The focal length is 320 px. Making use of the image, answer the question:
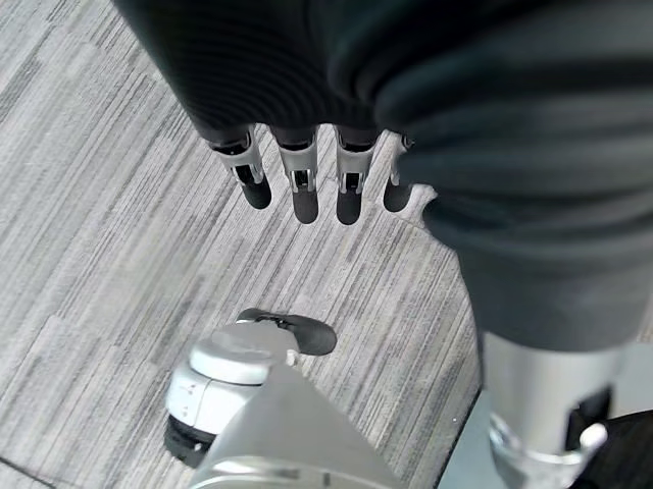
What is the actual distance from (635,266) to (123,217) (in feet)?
2.166

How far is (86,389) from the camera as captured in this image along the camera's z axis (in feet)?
1.739

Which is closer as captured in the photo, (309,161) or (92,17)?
(309,161)

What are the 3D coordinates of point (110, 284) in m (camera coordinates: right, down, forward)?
(-0.387, 0.040, 0.550)

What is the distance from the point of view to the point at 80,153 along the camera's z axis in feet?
1.855

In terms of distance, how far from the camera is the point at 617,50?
0.184 feet

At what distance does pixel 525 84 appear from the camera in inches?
2.58

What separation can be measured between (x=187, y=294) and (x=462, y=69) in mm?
576

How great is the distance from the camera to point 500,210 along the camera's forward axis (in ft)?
0.259

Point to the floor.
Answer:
(102, 255)

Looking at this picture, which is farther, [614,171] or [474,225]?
[474,225]

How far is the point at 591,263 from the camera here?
0.266 feet

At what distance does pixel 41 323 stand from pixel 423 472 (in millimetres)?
695

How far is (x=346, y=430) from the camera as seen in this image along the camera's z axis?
14.4 cm

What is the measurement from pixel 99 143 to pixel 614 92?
71.7cm

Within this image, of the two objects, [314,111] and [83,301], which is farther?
[83,301]

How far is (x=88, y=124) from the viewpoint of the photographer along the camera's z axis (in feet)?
1.872

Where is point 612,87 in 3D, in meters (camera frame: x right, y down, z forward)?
(0.054, -0.034, 0.062)
